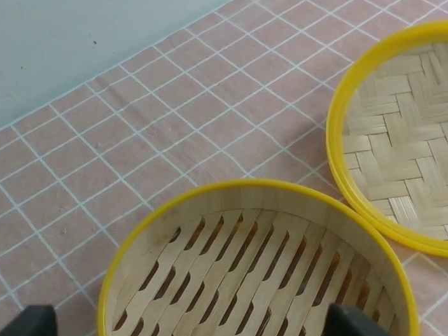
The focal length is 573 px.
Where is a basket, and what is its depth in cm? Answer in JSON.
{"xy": [265, 185], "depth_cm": 48.7}
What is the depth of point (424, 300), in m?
0.467
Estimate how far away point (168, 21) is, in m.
0.709
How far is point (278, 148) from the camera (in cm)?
58.2
